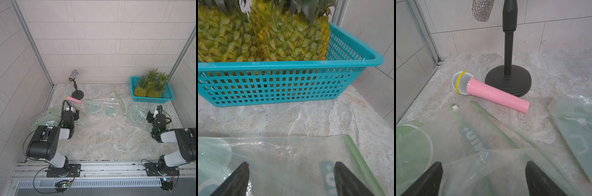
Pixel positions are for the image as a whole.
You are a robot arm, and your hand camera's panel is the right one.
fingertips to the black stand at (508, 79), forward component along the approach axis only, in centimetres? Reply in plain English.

The approach-axis offset between the TCP and the black stand at (508, 79) is 18.4cm.

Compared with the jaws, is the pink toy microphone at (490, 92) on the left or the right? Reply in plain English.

The pink toy microphone at (490, 92) is positioned to the gripper's right.

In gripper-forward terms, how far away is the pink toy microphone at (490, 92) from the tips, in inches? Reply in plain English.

To be level with the pink toy microphone at (490, 92), the gripper must still advance 5.6in.

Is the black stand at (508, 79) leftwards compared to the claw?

no

